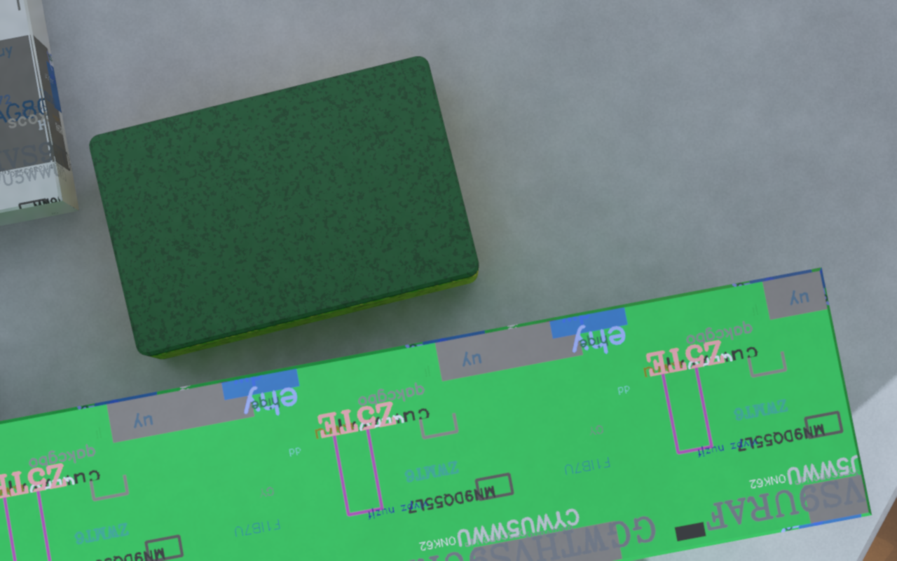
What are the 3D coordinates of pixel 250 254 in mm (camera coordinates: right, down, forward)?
(-58, -8, 568)

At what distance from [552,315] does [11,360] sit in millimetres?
167

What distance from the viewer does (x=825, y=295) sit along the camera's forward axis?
435 millimetres

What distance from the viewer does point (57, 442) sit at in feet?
1.420

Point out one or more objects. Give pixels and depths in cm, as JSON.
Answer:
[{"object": "sponge", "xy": [284, 209], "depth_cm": 56.9}]

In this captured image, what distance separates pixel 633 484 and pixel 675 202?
185 millimetres

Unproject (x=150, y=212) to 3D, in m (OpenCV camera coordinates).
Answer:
(-0.088, -0.020, 0.570)

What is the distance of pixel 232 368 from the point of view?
59.7cm

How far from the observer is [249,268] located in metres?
0.568

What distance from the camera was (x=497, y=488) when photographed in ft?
1.416

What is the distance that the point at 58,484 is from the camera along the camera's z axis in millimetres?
432

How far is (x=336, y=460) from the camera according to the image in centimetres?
43.2

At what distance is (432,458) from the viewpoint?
1.418ft

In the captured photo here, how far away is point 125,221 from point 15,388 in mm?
69

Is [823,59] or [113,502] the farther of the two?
[823,59]

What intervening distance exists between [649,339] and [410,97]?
163 mm

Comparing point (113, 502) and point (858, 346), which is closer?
point (113, 502)
